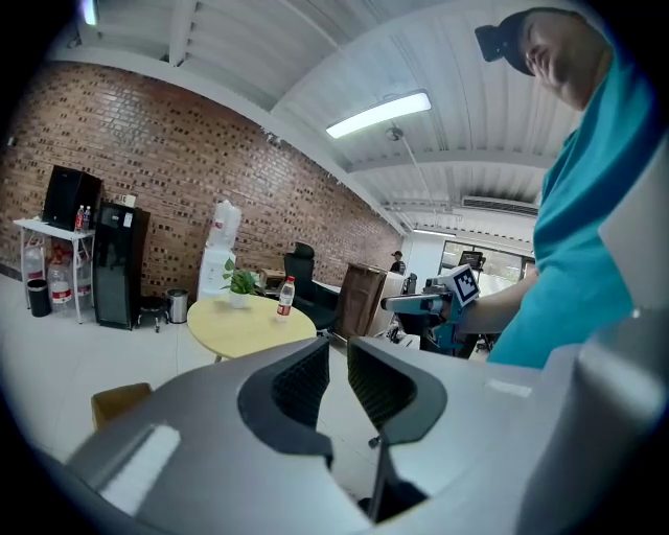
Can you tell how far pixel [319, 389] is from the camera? 87 mm
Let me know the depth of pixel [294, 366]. 70 mm
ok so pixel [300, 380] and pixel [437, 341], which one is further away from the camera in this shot Pixel [437, 341]
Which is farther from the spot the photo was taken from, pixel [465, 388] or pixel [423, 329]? Pixel [423, 329]
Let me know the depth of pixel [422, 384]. 50 mm
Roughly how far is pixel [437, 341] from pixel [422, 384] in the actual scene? 255 mm
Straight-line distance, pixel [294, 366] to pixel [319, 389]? 36 mm
